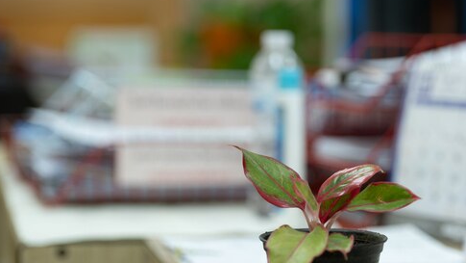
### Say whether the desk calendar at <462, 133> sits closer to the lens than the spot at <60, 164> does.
Yes.

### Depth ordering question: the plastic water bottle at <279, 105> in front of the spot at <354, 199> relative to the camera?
No.

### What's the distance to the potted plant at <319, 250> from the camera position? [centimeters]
Approximately 93.8 centimeters.

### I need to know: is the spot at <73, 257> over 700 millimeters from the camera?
Yes.

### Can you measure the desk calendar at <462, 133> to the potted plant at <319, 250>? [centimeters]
Approximately 52.3 centimeters.

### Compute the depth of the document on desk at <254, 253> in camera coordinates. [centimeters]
Around 128.5 centimeters.

